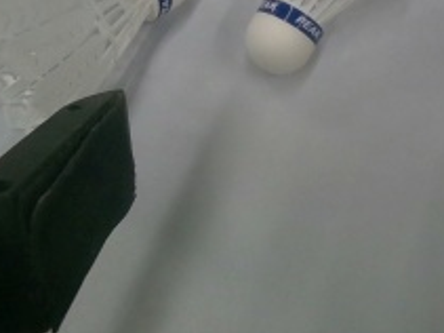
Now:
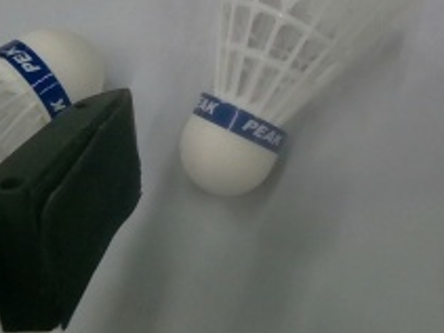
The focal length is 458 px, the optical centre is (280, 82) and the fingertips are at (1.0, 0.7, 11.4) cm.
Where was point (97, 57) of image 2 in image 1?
out of view
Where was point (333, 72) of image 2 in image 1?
out of view
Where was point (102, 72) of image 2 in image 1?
out of view
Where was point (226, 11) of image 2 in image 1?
out of view
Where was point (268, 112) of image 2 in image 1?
[314, 13]
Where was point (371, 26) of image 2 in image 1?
out of view
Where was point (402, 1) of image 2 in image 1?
out of view
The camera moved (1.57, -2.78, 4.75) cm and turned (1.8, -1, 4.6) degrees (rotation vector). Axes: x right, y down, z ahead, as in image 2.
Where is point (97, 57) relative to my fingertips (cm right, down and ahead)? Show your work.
Same point in image 1: out of view, so can't triangulate
Depth: about 12.6 cm
Right of the camera = (x - centre x) * depth / focal length = (97 - 280) * 12.6 / 458 = -5.0 cm
Down from the camera = (y - centre y) * depth / focal length = (57 - 82) * 12.6 / 458 = -0.7 cm
Offset = (right, down, depth) - fingertips = (-5.0, -0.7, 12.6) - (1.0, 0.7, 11.4) = (-6.0, -1.4, 1.2) cm
Is that point where the fingertips would close? no
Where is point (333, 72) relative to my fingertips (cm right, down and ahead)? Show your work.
Same point in image 1: out of view, so can't triangulate
Depth: about 12.1 cm
Right of the camera = (x - centre x) * depth / focal length = (333 - 280) * 12.1 / 458 = 1.4 cm
Down from the camera = (y - centre y) * depth / focal length = (72 - 82) * 12.1 / 458 = -0.3 cm
Offset = (right, down, depth) - fingertips = (1.4, -0.3, 12.1) - (1.0, 0.7, 11.4) = (0.4, -1.0, 0.7) cm
Is that point where the fingertips would close? maybe
